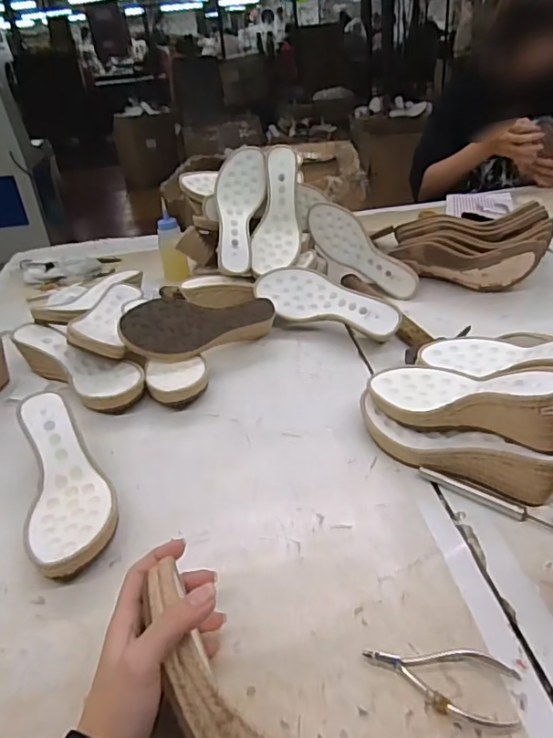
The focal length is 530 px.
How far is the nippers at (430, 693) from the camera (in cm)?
36.7
